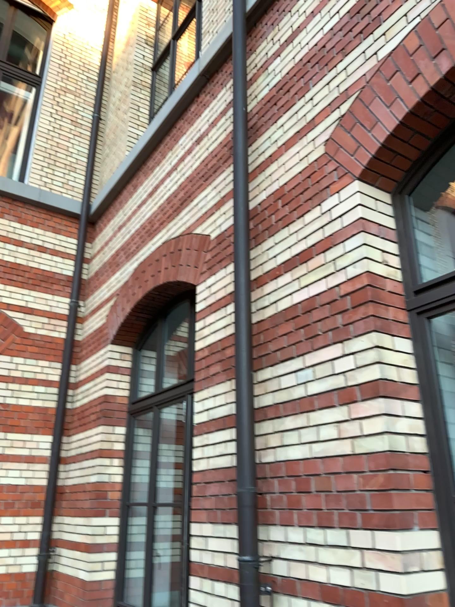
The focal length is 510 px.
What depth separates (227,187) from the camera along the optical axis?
3.48m

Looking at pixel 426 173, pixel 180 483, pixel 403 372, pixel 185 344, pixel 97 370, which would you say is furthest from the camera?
pixel 97 370

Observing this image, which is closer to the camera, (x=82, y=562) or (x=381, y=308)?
(x=381, y=308)

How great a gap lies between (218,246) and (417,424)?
5.95ft

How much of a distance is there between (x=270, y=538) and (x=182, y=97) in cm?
368

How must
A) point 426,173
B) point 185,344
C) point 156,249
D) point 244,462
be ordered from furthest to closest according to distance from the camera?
point 156,249 > point 185,344 > point 426,173 > point 244,462

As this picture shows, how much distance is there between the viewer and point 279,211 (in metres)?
2.92

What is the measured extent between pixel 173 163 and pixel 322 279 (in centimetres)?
245

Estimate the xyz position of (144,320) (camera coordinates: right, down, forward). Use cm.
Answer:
(-79, 22, 487)

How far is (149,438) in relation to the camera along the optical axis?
474 cm

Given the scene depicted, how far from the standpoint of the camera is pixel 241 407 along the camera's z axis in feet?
8.39

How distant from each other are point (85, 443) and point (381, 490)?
3.24 meters

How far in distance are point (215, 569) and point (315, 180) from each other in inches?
84.6

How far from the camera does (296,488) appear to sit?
7.54ft

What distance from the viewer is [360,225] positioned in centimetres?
245

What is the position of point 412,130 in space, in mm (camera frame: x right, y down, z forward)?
(866, -777, 2357)

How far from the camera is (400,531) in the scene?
1.93 m

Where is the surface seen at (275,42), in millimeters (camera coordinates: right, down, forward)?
(324, -1705, 3389)

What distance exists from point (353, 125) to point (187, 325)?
2.08 meters

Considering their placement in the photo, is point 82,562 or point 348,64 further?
point 82,562

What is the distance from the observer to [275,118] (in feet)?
10.5

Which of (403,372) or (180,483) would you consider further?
(180,483)

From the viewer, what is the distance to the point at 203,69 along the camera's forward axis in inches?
168
